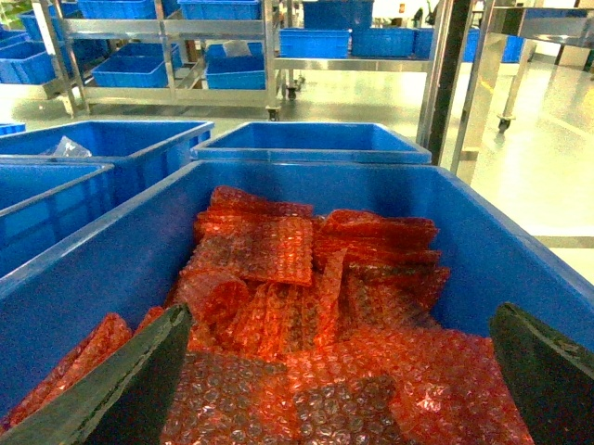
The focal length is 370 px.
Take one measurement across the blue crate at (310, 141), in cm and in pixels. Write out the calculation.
Actual size: about 35.1 cm
Endpoints: (208, 140), (416, 144)
Size in the image = sqrt((416 - 208)^2 + (144 - 140)^2) = 208 px
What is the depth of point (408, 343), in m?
0.262
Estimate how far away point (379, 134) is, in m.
0.882
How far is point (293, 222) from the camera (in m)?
0.456
